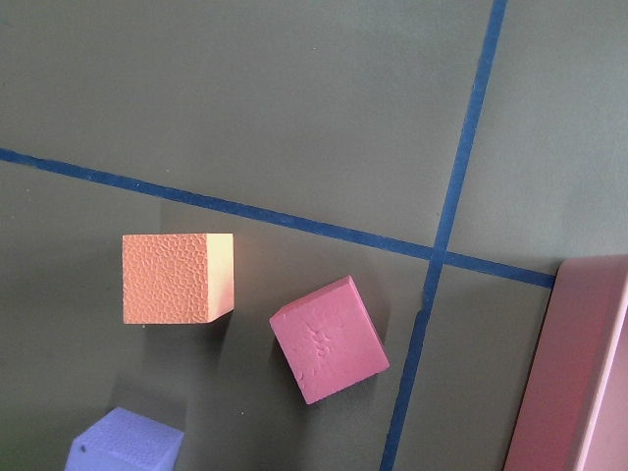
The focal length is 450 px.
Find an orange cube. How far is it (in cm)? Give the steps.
Position in the image: (178, 278)
Edge pixels: (123, 279), (234, 279)
Apparent size = 234 - 123 = 111 px
Actual size ≈ 8.0 cm
Distance = focal length * actual size / apparent size = 450 * 8.0 / 111 = 32.4 cm
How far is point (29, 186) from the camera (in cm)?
37.6
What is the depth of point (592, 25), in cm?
33.6
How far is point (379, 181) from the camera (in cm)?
35.1
